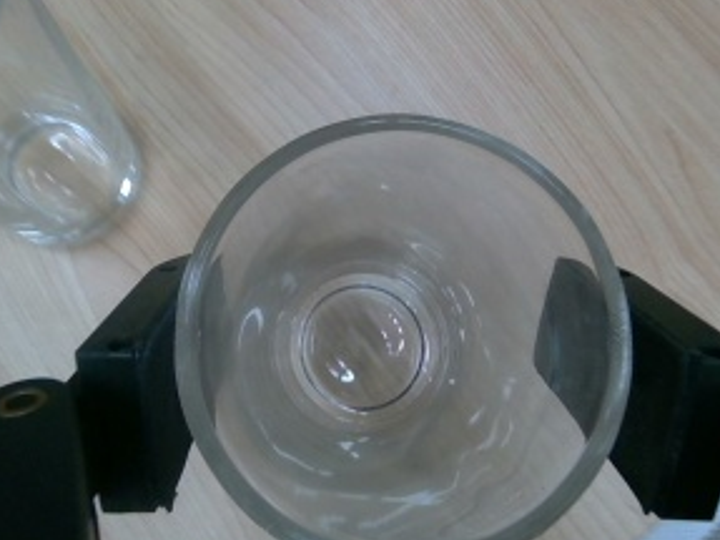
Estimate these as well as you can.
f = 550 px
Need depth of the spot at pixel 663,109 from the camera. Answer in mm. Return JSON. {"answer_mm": 242}
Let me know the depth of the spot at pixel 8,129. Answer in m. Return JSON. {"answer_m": 0.127}
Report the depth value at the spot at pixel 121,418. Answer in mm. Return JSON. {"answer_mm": 68}
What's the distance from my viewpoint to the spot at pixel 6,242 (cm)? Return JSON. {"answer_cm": 19.9}
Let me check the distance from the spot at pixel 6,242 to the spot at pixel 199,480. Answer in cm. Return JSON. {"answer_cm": 11.5}
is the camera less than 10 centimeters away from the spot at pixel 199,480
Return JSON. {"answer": false}
